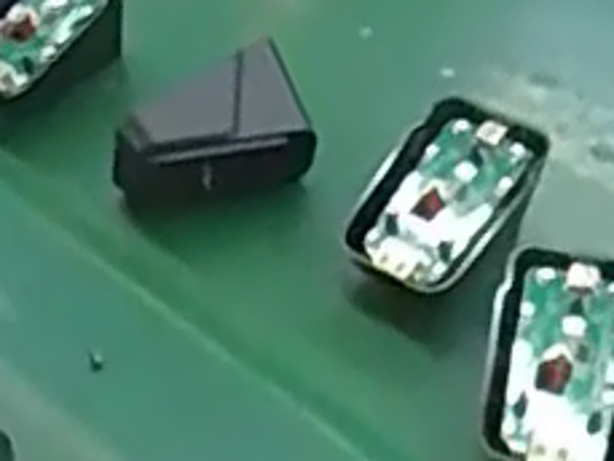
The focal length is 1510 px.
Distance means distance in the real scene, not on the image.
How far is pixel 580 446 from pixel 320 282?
0.377ft

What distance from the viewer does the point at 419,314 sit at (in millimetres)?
491

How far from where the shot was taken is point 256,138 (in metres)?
0.52

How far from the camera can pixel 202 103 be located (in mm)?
509

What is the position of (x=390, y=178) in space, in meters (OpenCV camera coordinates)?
(0.027, -0.017, 0.501)

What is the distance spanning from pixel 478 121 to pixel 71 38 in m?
0.16

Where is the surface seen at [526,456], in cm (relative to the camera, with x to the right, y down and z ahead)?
(6.2, 6.4, 43.5)

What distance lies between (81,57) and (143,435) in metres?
0.17

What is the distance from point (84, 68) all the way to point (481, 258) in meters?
0.18

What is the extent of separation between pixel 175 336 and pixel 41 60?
136 millimetres

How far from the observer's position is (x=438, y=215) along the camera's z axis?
19.62 inches

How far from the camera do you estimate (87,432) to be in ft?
1.52

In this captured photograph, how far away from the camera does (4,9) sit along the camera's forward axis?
575 mm

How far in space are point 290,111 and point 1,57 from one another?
0.12m

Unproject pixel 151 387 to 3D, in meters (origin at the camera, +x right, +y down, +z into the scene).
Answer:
(-0.049, 0.049, 0.470)

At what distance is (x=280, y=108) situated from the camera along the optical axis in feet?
1.71

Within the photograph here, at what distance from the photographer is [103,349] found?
47.6 cm

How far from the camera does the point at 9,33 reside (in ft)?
1.88
